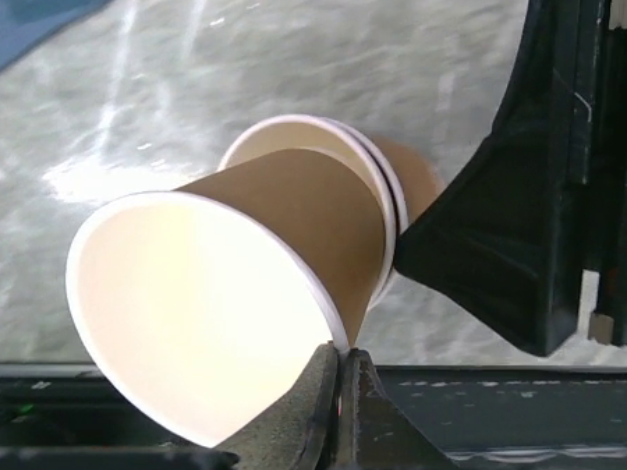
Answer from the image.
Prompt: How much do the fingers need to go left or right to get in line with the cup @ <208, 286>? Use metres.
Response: 0.048 m left.

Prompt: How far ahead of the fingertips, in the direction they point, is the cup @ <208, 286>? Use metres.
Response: 0.036 m.

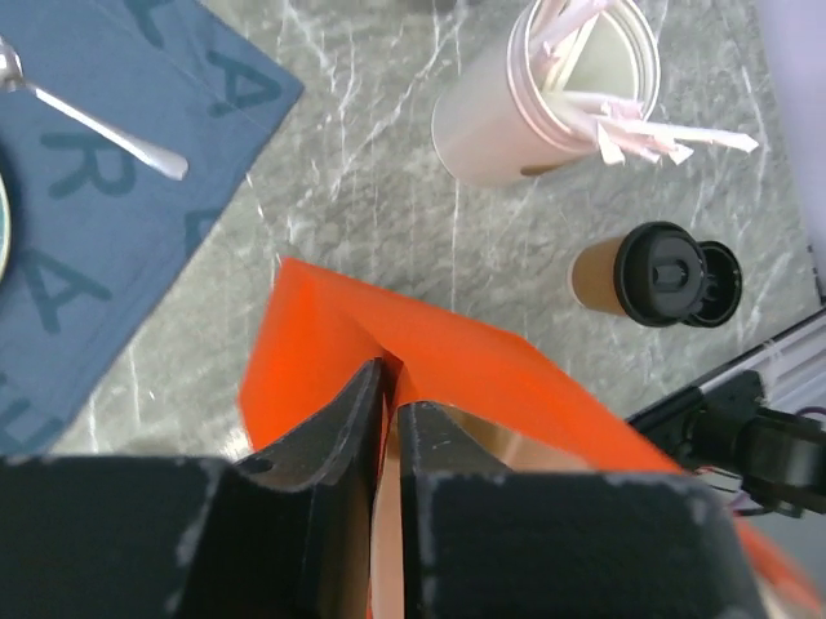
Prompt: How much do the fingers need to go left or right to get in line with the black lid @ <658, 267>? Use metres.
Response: 0.203 m right.

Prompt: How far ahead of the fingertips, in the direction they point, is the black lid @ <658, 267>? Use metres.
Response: 0.207 m.

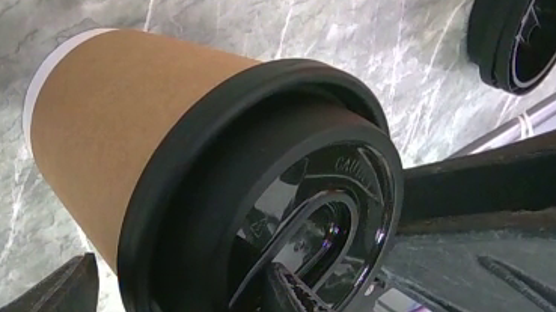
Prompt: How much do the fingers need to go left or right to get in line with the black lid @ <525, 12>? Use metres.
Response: 0.190 m right.

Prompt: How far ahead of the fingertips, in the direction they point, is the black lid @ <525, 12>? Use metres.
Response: 0.219 m.

